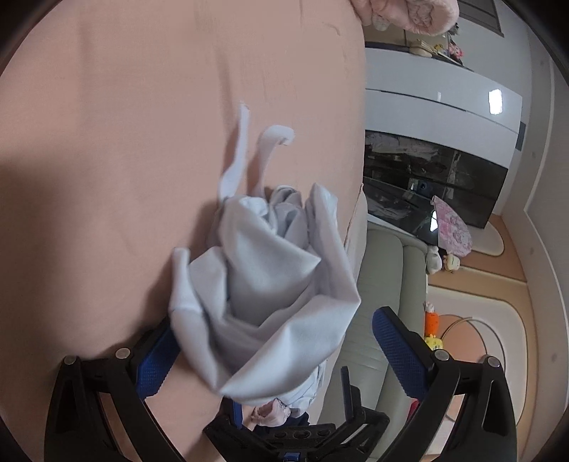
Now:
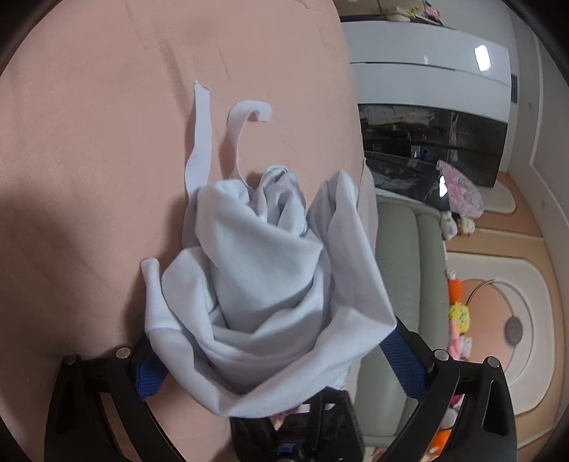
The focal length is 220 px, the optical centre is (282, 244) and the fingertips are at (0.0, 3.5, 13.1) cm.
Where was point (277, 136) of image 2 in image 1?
[294, 157]
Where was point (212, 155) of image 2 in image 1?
[242, 170]
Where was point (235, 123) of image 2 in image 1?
[264, 146]
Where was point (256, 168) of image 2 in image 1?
[270, 185]
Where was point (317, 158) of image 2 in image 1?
[322, 180]
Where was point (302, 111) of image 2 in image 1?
[318, 135]
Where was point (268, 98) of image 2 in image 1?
[293, 122]
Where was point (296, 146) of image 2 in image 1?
[307, 168]
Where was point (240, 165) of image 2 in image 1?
[263, 184]
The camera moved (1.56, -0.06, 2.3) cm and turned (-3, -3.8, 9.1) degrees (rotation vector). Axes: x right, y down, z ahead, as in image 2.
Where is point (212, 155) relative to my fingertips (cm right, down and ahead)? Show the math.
Same point in image 1: (242, 170)
Lens distortion: too large to triangulate
Depth by eye ≈ 12.0 cm
Right of the camera ≈ -4.2 cm
Down from the camera ≈ -5.4 cm
From the fingertips = (right, down, depth) − fingertips = (-4.2, -5.4, 12.0) − (0.0, 3.5, 13.1) = (-4.2, -8.9, -1.1) cm
Would closing now pinch that exact spot? no
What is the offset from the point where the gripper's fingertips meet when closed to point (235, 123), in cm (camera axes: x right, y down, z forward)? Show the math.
Same point in image 1: (264, 146)
Lens distortion: too large to triangulate
Depth by eye ≈ 12.8 cm
Right of the camera ≈ -3.1 cm
Down from the camera ≈ -8.0 cm
From the fingertips = (right, down, depth) − fingertips = (-3.1, -8.0, 12.8) − (0.0, 3.5, 13.1) = (-3.1, -11.5, -0.3) cm
Would closing now pinch that exact spot? no
